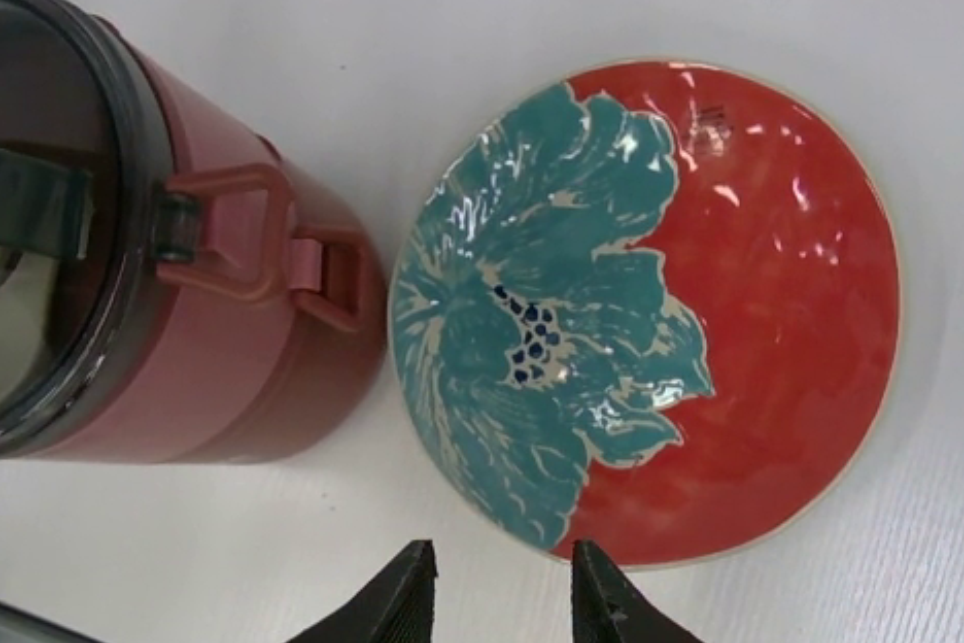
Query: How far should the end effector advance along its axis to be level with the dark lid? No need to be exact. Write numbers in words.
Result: fifteen centimetres
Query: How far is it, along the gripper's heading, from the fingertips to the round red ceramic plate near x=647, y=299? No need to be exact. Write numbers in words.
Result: nineteen centimetres
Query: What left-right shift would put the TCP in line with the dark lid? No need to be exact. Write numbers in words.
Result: left by thirteen centimetres
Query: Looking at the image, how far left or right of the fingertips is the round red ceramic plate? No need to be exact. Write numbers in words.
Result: right by six centimetres
